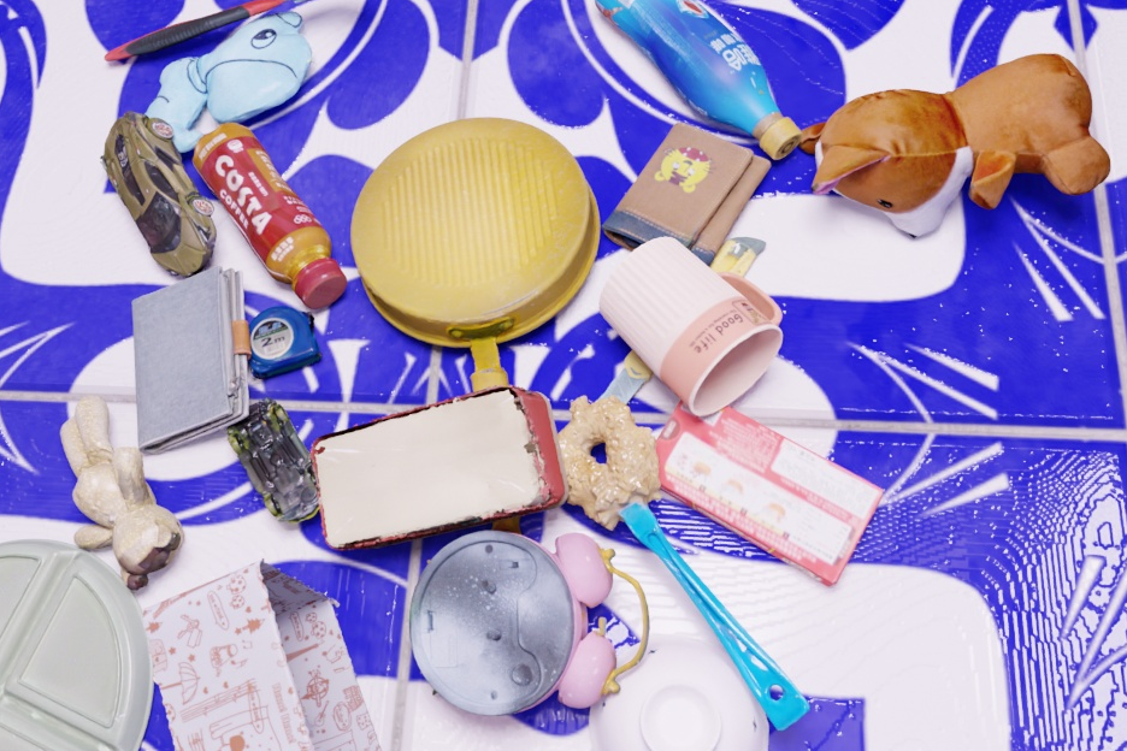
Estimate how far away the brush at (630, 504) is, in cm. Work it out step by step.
Edge pixels: (583, 398), (777, 729)
Actual size across the line of sight ≈ 25.7 cm
Apparent size = √((777 − 583)² + (729 − 398)²) = 384 px
Focal length ≈ 1100 px
Depth = focal length × actual size ÷ apparent size = 1100 × 25.7 ÷ 384 = 73.6 cm
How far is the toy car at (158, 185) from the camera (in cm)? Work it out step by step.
Edge pixels: (119, 117), (203, 269)
Actual size across the line of sight ≈ 14.4 cm
Apparent size = √((203 − 119)² + (269 − 117)²) = 174 px
Depth = focal length × actual size ÷ apparent size = 1100 × 14.4 ÷ 174 = 91.0 cm
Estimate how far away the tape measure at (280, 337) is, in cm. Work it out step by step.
Edge pixels: (278, 305), (278, 375)
Actual size across the line of sight ≈ 5.6 cm
Apparent size = 375 − 305 = 70 px
Depth = focal length × actual size ÷ apparent size = 1100 × 5.6 ÷ 70 = 88.0 cm
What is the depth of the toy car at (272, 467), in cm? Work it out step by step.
Edge pixels: (249, 406), (310, 518)
Actual size across the line of sight ≈ 9.6 cm
Apparent size = √((310 − 249)² + (518 − 406)²) = 128 px
Depth = focal length × actual size ÷ apparent size = 1100 × 9.6 ÷ 128 = 82.5 cm
